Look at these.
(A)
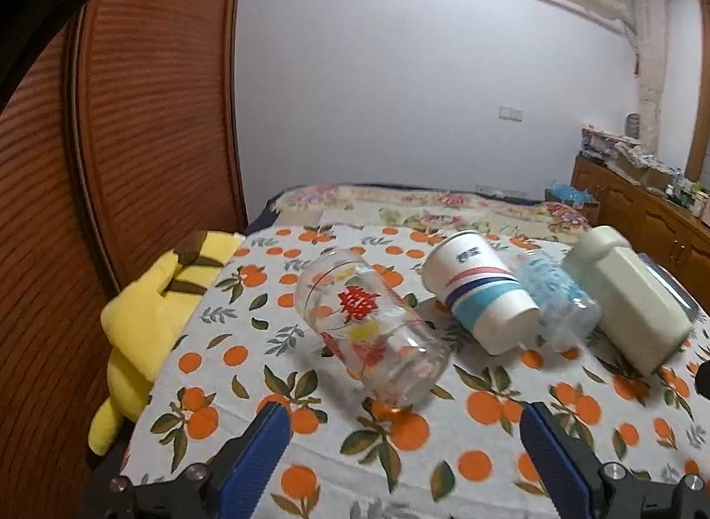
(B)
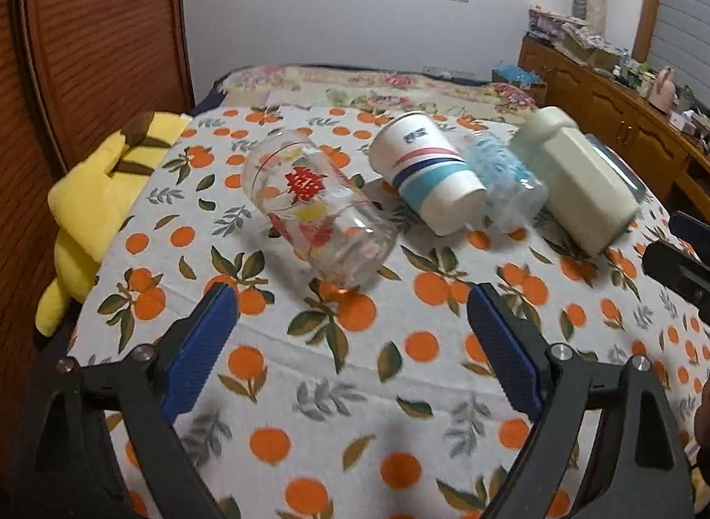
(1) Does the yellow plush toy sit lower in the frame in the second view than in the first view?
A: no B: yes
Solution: A
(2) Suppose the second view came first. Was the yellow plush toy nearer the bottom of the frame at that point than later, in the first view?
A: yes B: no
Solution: B
